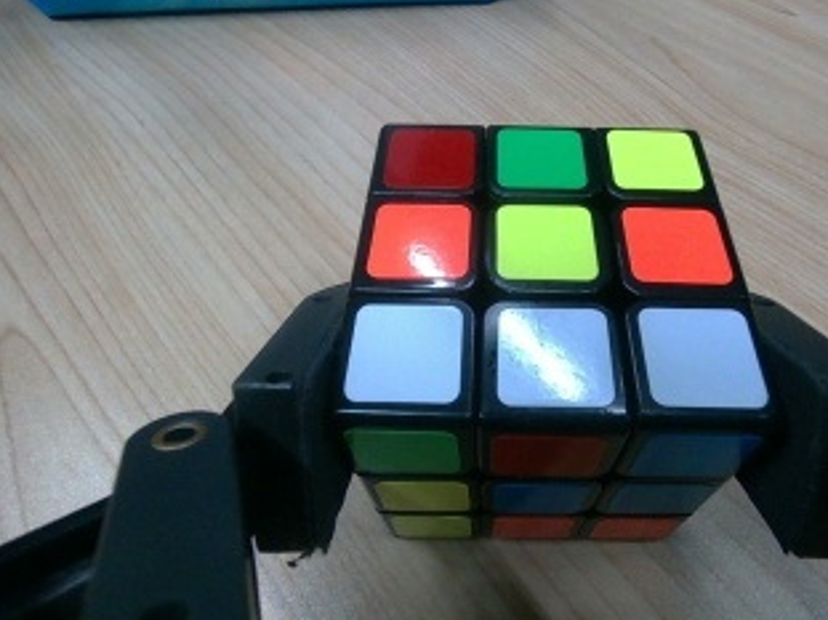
**Question:** the depth at the cube? Use cm. Digits only.
**Answer:** 7.1

**Question:** What gripper opening do I need for the cube? Use cm. Digits only.
**Answer:** 5.0

